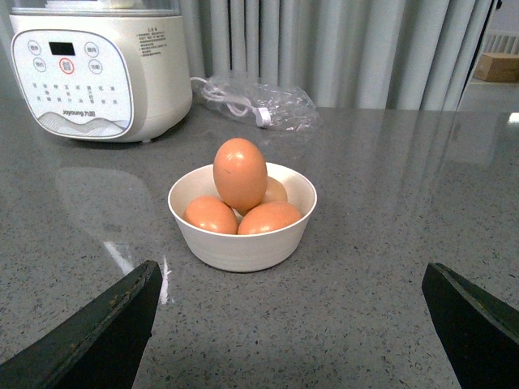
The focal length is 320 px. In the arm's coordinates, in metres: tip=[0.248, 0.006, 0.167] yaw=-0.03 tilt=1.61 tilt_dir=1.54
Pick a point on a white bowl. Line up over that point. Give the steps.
White bowl: pixel (235, 246)
Going straight down, the gripper lands: below the image
Offset right in the image ≈ -0.026 m
Offset up in the image ≈ 0.101 m
Image right, in the arm's axes = (cos(yaw), sin(yaw)) = (cos(-0.03), sin(-0.03)) = (1.000, -0.030)
Image up, in the arm's axes = (-sin(yaw), cos(yaw)) = (0.030, 1.000)
Move = offset right × image right + offset up × image up = -0.026 × (1.000, -0.030) + 0.101 × (0.030, 1.000) = (-0.023, 0.102) m
New position = tip + move = (0.248, 0.006) + (-0.023, 0.102) = (0.225, 0.108) m
Distance to move = √((-0.023)² + 0.102²) = 0.105 m
Lined up already (within 0.02 m)? 0.105 ≥ 0.02, so no
